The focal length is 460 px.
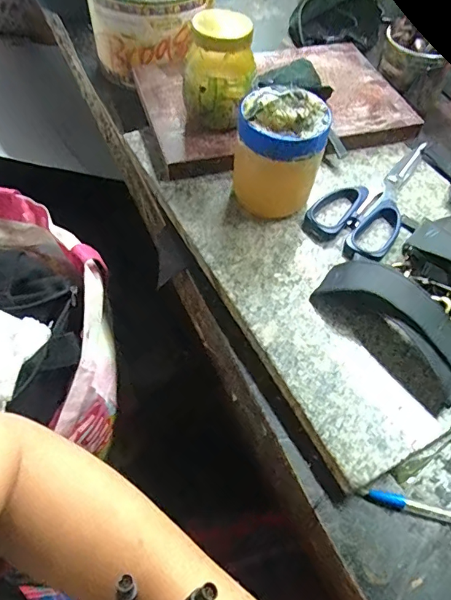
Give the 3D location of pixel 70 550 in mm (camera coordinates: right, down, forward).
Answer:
(-87, 141, 258)

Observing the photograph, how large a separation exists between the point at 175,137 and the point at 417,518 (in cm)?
37.7

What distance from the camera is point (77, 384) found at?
412 millimetres

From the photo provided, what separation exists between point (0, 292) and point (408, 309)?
0.356 metres

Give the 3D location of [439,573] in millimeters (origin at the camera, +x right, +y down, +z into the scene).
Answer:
(133, 170, 282)

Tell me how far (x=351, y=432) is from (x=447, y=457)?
75 mm

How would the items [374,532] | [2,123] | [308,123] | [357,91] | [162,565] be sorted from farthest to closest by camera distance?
[2,123]
[357,91]
[308,123]
[374,532]
[162,565]

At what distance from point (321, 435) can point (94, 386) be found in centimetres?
22.6

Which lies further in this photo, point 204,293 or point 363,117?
point 363,117

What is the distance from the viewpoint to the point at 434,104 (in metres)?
0.561

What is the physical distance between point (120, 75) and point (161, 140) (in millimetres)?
183

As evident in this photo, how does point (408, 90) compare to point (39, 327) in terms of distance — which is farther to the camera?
point (408, 90)

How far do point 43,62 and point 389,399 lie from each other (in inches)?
53.88

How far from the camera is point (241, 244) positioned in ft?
1.328

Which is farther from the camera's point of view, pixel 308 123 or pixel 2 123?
pixel 2 123

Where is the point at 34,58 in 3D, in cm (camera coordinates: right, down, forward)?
(-52.5, -66.3, 126.0)

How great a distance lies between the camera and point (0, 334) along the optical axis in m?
0.401

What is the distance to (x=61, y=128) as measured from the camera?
5.015 ft

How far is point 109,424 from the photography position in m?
0.475

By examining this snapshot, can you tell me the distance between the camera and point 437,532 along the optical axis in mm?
297

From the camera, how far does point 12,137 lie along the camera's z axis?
1.378 metres

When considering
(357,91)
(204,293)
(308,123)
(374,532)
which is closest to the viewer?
(374,532)

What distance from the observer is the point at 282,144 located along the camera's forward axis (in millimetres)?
358
